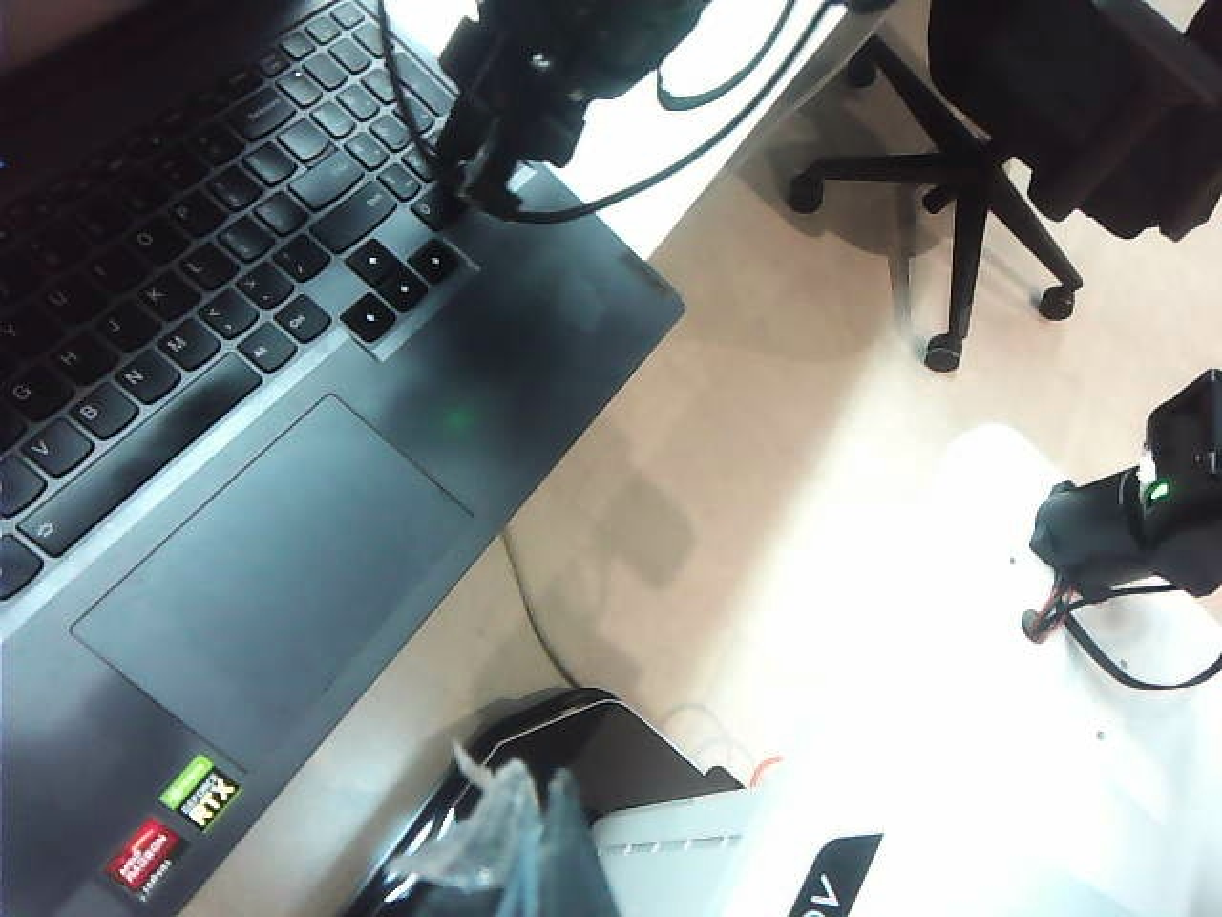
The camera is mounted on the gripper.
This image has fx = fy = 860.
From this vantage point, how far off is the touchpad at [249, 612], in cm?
30.6 centimetres

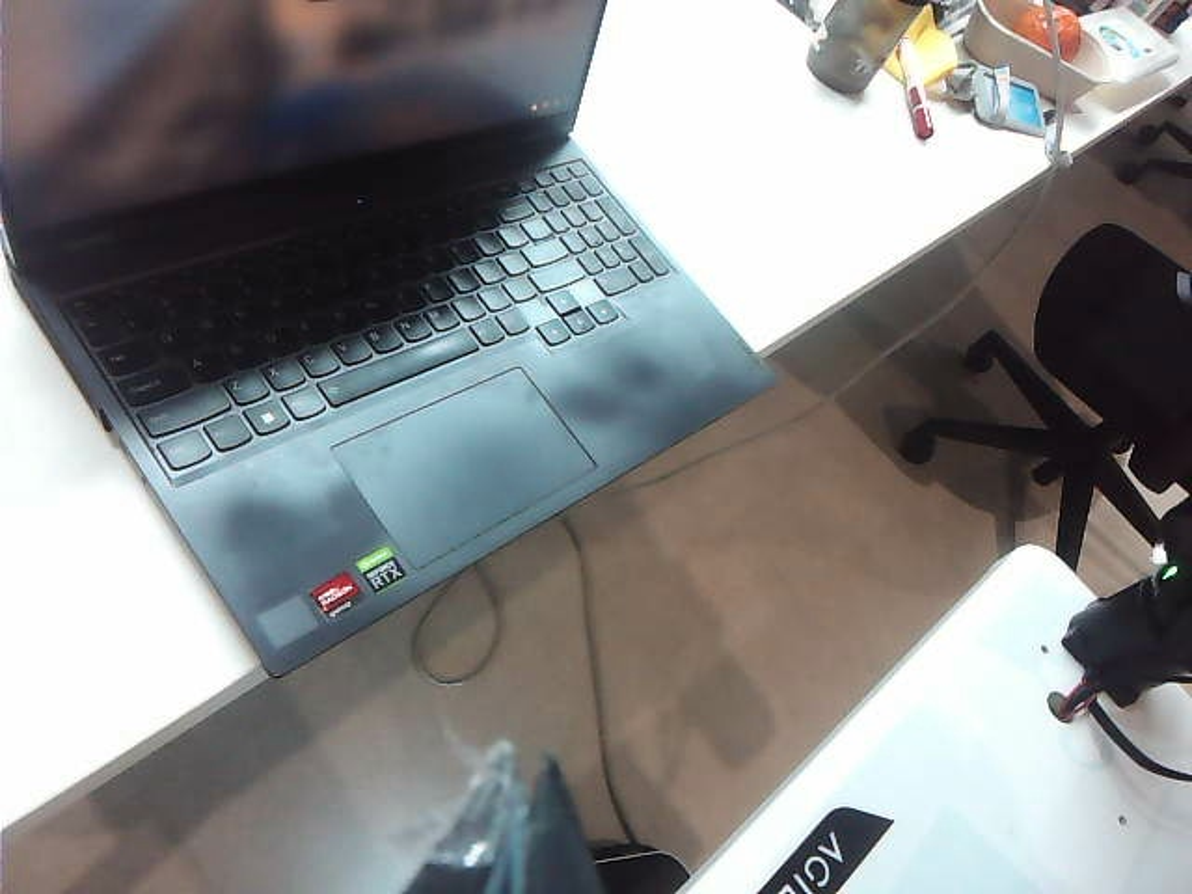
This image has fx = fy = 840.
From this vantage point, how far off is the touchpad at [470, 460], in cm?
44.1 centimetres

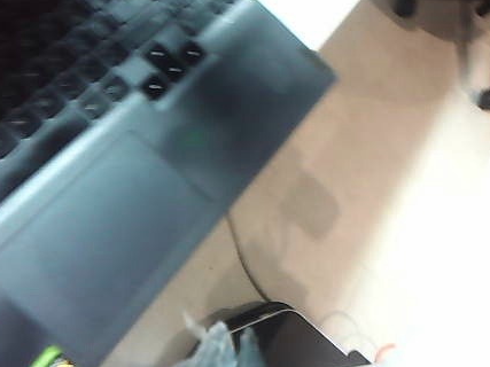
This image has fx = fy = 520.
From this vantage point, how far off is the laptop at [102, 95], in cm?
35.1 centimetres

